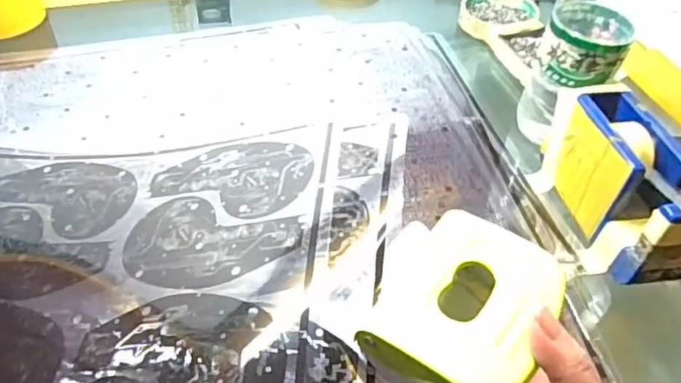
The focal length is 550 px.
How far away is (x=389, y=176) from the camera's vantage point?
0.339 m

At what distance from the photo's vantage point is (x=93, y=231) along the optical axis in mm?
396

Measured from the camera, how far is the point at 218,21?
0.735m

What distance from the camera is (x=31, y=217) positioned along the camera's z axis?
0.413 meters

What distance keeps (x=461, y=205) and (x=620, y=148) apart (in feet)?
0.392

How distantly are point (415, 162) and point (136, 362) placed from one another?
0.916 feet

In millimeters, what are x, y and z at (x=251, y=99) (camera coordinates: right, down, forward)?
(-90, -93, 533)

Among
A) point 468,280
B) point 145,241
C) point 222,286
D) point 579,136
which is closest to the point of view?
point 468,280

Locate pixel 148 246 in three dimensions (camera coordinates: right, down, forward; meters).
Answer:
(-0.133, 0.037, 0.370)

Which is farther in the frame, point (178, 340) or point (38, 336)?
point (38, 336)

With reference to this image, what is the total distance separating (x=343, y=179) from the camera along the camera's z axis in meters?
0.352

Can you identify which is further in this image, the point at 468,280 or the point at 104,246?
the point at 104,246

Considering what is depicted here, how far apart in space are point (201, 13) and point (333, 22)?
0.209 metres

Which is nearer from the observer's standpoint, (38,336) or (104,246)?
(38,336)

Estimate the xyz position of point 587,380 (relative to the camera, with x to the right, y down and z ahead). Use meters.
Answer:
(0.103, 0.078, 0.256)

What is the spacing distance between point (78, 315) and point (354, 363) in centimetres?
18.5

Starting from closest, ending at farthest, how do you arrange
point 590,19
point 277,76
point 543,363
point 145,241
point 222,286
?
point 543,363
point 222,286
point 145,241
point 590,19
point 277,76

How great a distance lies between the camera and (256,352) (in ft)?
0.947

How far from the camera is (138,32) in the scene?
28.32 inches

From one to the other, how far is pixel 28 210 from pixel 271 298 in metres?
0.241

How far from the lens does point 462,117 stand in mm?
530

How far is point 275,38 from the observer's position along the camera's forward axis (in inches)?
23.93
